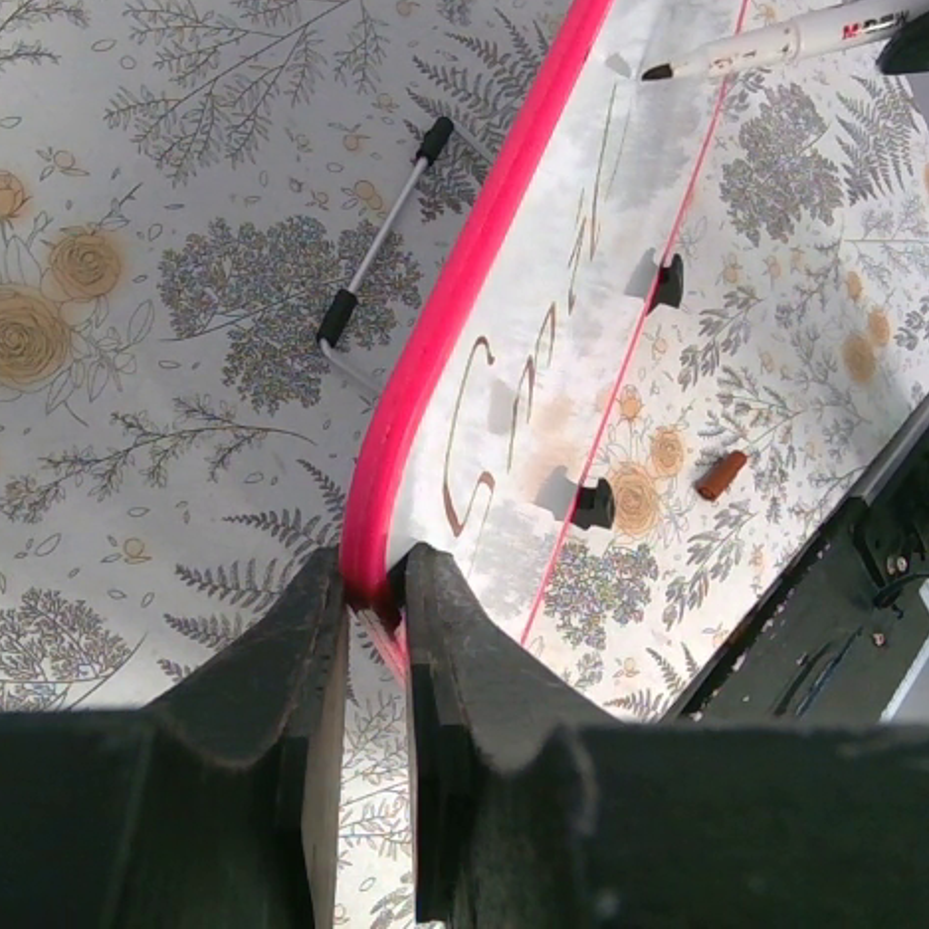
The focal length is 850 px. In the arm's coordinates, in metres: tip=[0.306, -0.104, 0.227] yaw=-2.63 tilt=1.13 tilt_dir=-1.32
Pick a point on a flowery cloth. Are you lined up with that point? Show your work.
Flowery cloth: at (0, 514)
Spot straight below the gripper: (121, 599)
Error right in the picture ≈ -0.046 m
Error up in the picture ≈ 0.030 m
Picture right, in the arm's axes = (cos(yaw), sin(yaw)) = (cos(-2.63), sin(-2.63)) = (-0.872, -0.490)
Picture up, in the arm's axes = (-sin(yaw), cos(yaw)) = (0.490, -0.872)
Move = error right × picture right + error up × picture up = -0.046 × (-0.872, -0.490) + 0.030 × (0.490, -0.872) = (0.055, -0.004) m
Target = tip + move = (0.306, -0.104) + (0.055, -0.004) = (0.361, -0.108) m
Distance to move = √(0.055² + (-0.004)²) = 0.055 m
Lined up (within 0.02 m)? 0.055 ≥ 0.02, so no
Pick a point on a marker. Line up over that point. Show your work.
Marker: at (834, 28)
Spot straight below the gripper: (121, 599)
Error right in the picture ≈ 0.101 m
Error up in the picture ≈ 0.127 m
Picture right, in the arm's axes = (cos(yaw), sin(yaw)) = (cos(-2.63), sin(-2.63)) = (-0.872, -0.490)
Picture up, in the arm's axes = (-sin(yaw), cos(yaw)) = (0.490, -0.872)
Move = error right × picture right + error up × picture up = 0.101 × (-0.872, -0.490) + 0.127 × (0.490, -0.872) = (-0.026, -0.160) m
Target = tip + move = (0.306, -0.104) + (-0.026, -0.160) = (0.280, -0.264) m
Distance to move = √((-0.026)² + (-0.160)²) = 0.162 m
Lined up already (within 0.02 m)? 0.162 ≥ 0.02, so no
